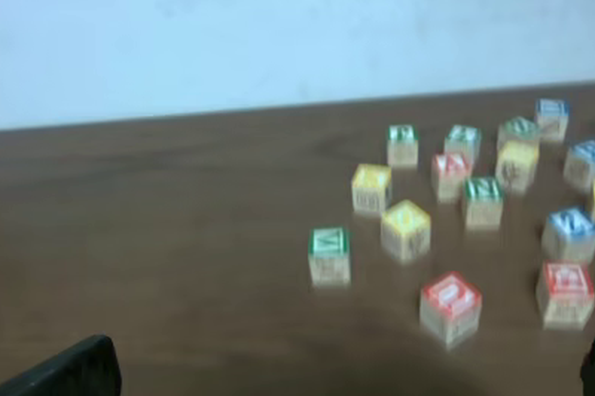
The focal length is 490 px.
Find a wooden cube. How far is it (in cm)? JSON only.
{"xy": [451, 298], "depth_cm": 32.0}
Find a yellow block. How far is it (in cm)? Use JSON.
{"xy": [405, 218], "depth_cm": 38.5}
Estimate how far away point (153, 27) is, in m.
0.541
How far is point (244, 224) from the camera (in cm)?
43.8
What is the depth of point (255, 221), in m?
0.440
